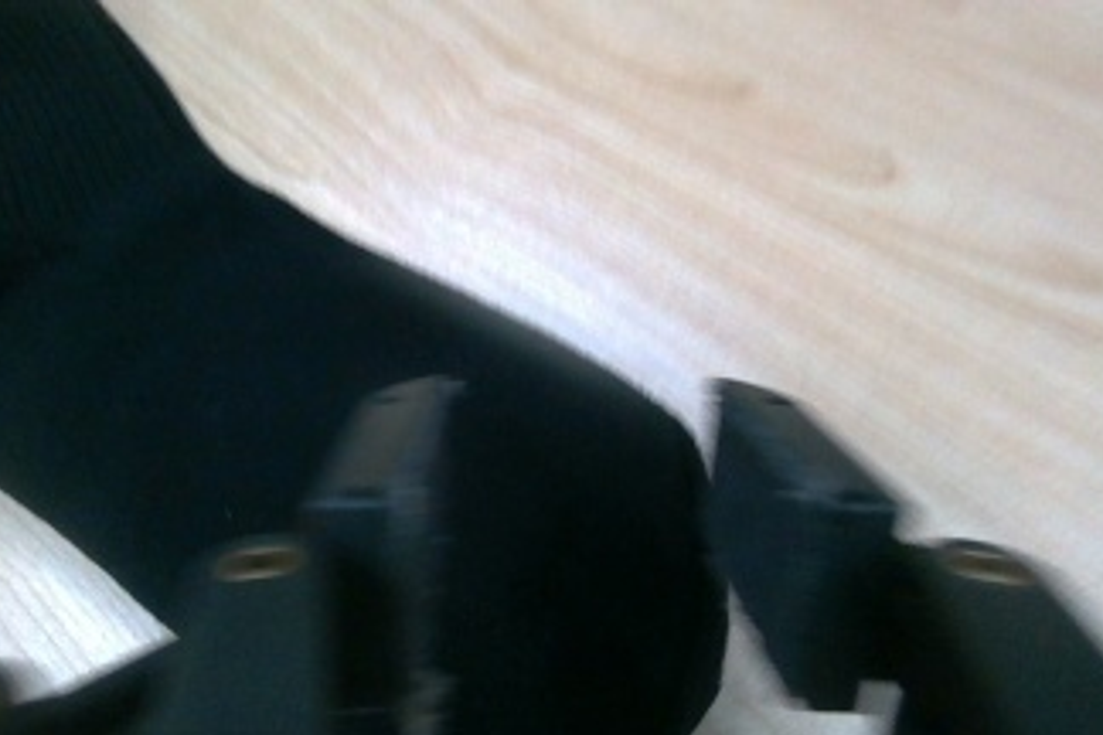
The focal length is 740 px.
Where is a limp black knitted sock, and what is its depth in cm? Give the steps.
Pixel: (80, 311)
Opposite edges: (103, 567), (346, 243)
Apparent size = sqrt((346 - 103)^2 + (567 - 243)^2) = 405 px
Physical size ≈ 8.5 cm
Depth = focal length * physical size / apparent size = 740 * 8.5 / 405 = 15.5 cm
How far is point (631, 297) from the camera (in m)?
0.165
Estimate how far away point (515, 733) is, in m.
0.097
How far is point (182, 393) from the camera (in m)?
0.148
